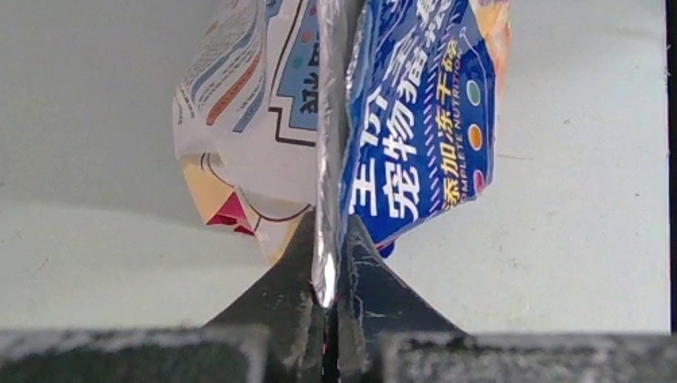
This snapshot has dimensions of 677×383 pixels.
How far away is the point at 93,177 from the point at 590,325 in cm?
35.2

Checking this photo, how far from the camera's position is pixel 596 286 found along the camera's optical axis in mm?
391

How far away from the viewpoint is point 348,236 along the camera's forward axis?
0.123 m

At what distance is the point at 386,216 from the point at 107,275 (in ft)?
0.921

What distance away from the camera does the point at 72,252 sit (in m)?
0.400

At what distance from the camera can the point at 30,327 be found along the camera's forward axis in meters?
0.395

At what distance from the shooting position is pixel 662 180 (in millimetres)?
397

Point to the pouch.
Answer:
(417, 47)

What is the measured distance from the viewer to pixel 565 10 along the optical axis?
0.410 meters

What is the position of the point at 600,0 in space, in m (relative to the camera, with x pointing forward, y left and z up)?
(0.410, -0.191, 0.139)

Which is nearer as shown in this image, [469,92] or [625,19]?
[469,92]

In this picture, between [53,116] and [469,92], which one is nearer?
[469,92]

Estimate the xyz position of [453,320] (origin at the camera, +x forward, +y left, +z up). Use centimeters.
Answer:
(39.1, -7.7, -8.5)

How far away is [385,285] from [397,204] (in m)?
0.092

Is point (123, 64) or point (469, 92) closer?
point (469, 92)

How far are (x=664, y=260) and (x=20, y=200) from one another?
443 millimetres

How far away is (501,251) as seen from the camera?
39.4 cm

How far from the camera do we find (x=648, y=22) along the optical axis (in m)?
0.408
